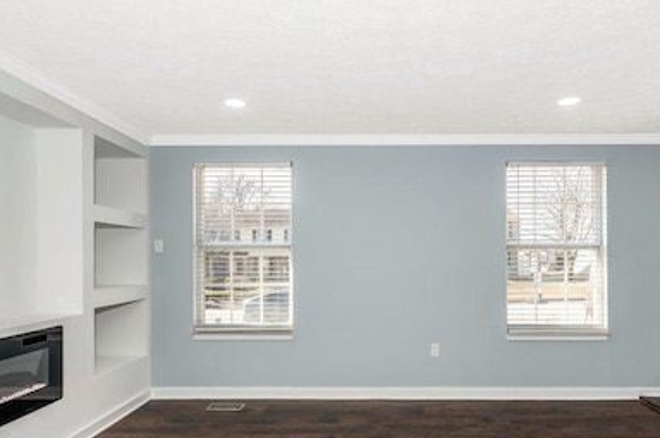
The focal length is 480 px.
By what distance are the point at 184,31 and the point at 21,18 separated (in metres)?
0.72

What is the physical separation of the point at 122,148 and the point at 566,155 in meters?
3.97

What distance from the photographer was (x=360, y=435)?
3452mm

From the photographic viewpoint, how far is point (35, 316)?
3.42 meters

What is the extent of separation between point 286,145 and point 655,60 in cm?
299

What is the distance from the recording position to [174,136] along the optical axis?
15.4 feet

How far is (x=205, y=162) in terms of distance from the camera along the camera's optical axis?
4.68 metres

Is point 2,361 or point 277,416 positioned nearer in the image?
point 2,361

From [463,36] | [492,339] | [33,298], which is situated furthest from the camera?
[492,339]

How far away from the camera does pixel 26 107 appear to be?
3.18 meters

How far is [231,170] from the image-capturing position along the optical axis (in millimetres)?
4722

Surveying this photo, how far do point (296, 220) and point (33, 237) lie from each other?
2.04m

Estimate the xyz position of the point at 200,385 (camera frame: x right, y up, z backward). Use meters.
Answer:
(-1.20, -1.58, -4.51)

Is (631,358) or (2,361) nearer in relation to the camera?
(2,361)

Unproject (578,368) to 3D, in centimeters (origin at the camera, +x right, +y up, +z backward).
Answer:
(233, -140, -421)

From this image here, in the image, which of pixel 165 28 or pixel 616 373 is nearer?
pixel 165 28

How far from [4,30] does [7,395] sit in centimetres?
196

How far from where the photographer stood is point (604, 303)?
4.28 meters

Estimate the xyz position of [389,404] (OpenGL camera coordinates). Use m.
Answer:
(0.55, -1.68, -4.18)

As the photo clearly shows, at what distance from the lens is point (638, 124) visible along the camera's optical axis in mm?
3946

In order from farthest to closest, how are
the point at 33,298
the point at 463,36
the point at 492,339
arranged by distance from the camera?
1. the point at 492,339
2. the point at 33,298
3. the point at 463,36

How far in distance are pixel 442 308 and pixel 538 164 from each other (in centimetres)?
164

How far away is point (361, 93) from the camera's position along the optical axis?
3.37 m
